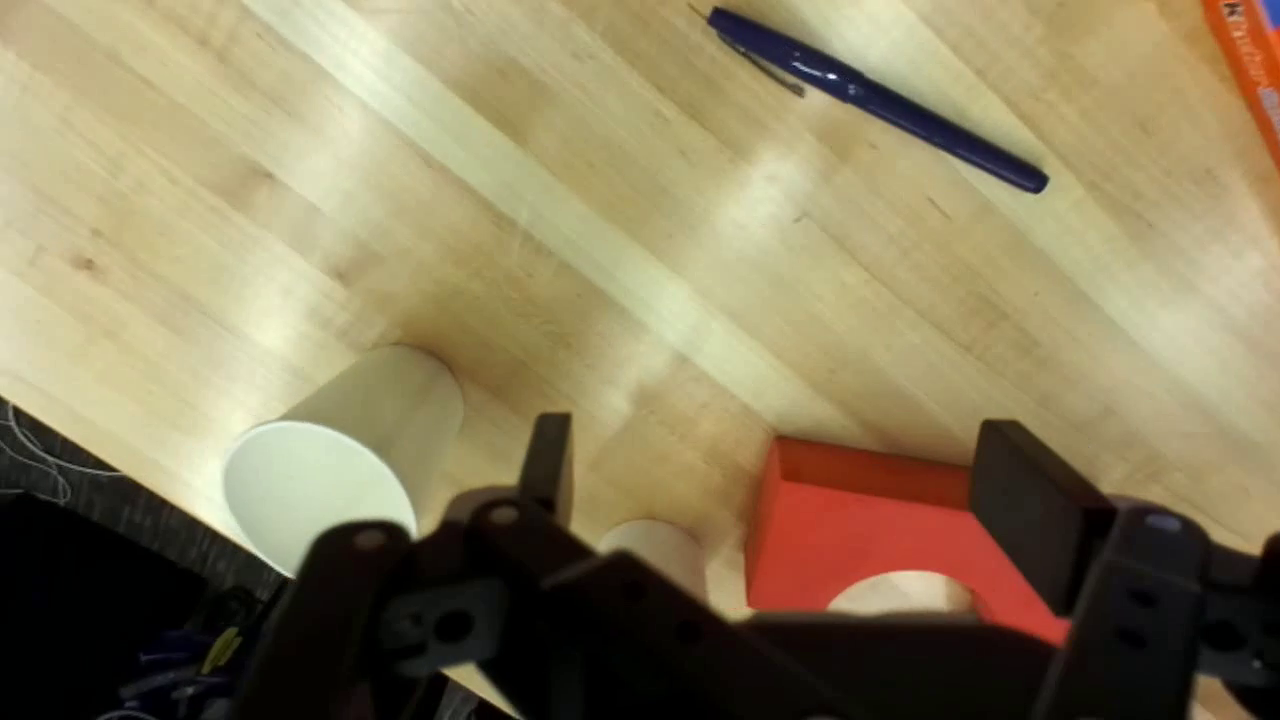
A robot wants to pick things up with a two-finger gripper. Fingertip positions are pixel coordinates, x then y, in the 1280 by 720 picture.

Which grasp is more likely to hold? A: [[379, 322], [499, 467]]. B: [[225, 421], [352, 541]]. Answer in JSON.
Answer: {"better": "B", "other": "slips"}

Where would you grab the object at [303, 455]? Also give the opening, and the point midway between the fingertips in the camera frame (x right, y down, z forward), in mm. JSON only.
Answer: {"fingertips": [[248, 417], [454, 492]], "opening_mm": 88, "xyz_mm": [-119, 39, 303]}

